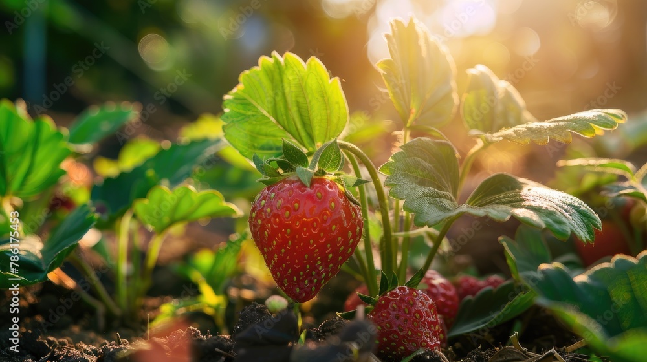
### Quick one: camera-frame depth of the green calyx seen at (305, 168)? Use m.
Roughly 0.211 meters

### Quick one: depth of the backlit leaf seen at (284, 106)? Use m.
Roughly 0.241 meters

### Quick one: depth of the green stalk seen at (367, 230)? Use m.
Roughly 0.238 meters

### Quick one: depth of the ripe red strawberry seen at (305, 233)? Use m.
Roughly 0.208 meters

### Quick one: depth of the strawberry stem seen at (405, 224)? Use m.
Roughly 0.256 meters

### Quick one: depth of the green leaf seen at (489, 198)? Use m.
Roughly 0.227 meters

